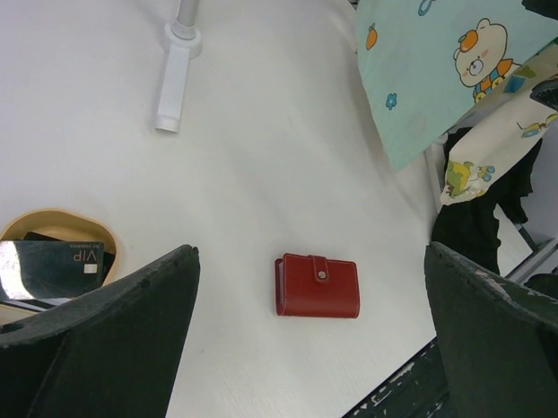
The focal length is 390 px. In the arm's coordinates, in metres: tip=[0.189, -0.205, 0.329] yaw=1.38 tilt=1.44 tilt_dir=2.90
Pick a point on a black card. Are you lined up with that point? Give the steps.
Black card: at (47, 269)
Going straight down, the gripper lands at: (192, 371)
Error right in the picture: about -0.149 m
Error up in the picture: about 0.075 m
Picture right, in the arm's axes = (cos(yaw), sin(yaw)) = (cos(1.38), sin(1.38)) = (0.190, 0.982)
Picture up, in the arm's axes = (-sin(yaw), cos(yaw)) = (-0.982, 0.190)
Move = error right * picture right + error up * picture up = -0.149 * (0.190, 0.982) + 0.075 * (-0.982, 0.190) = (-0.102, -0.132) m
New position = tip + move = (0.189, -0.205) + (-0.102, -0.132) = (0.087, -0.337) m
Distance to move = sqrt((-0.102)^2 + (-0.132)^2) = 0.167 m
Lined up (within 0.02 m)? 0.167 >= 0.02, so no
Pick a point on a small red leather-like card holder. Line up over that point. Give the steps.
Small red leather-like card holder: at (316, 281)
Going straight down, the gripper lands at: (192, 371)
Error right in the picture: about 0.130 m
Error up in the picture: about 0.108 m
Picture right, in the arm's axes = (cos(yaw), sin(yaw)) = (cos(1.38), sin(1.38)) = (0.190, 0.982)
Picture up, in the arm's axes = (-sin(yaw), cos(yaw)) = (-0.982, 0.190)
Move = error right * picture right + error up * picture up = 0.130 * (0.190, 0.982) + 0.108 * (-0.982, 0.190) = (-0.081, 0.148) m
New position = tip + move = (0.189, -0.205) + (-0.081, 0.148) = (0.108, -0.057) m
Distance to move = sqrt((-0.081)^2 + 0.148^2) = 0.169 m
Lined up already (within 0.02 m)? 0.169 >= 0.02, so no
